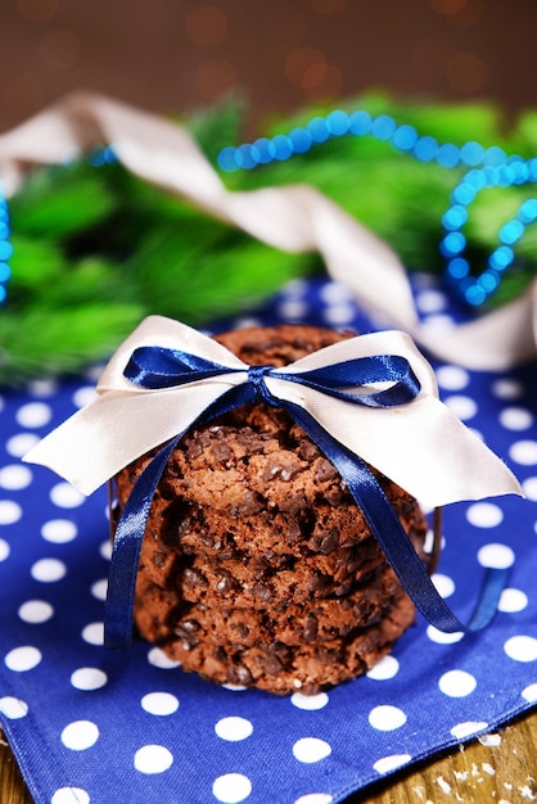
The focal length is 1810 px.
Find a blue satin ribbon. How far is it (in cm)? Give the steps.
Pixel: (341, 459)
Edge pixels: (163, 447), (506, 570)
Size in pixels = √((506 − 163)² + (570 − 447)²) = 364 px
Real size ≈ 8.2 cm
Depth = focal length × real size / size in pixels = 1810 × 8.2 / 364 = 40.8 cm
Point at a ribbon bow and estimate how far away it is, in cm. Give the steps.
Pixel: (321, 401)
Edge pixels: (48, 436), (514, 478)
Size in pixels = √((514 − 48)² + (478 − 436)²) = 468 px
Real size ≈ 10.6 cm
Depth = focal length × real size / size in pixels = 1810 × 10.6 / 468 = 41.0 cm
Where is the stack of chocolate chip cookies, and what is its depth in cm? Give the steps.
Pixel: (267, 549)
Edge pixels: (226, 335), (293, 690)
Size in pixels = √((293 − 226)² + (690 − 335)²) = 361 px
Real size ≈ 8.1 cm
Depth = focal length × real size / size in pixels = 1810 × 8.1 / 361 = 40.6 cm
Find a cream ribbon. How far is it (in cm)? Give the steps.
Pixel: (360, 428)
Edge pixels: (48, 436), (499, 459)
Size in pixels = √((499 − 48)² + (459 − 436)²) = 452 px
Real size ≈ 10.2 cm
Depth = focal length × real size / size in pixels = 1810 × 10.2 / 452 = 40.8 cm
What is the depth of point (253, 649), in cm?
41.8
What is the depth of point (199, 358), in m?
0.424
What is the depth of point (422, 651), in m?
0.430
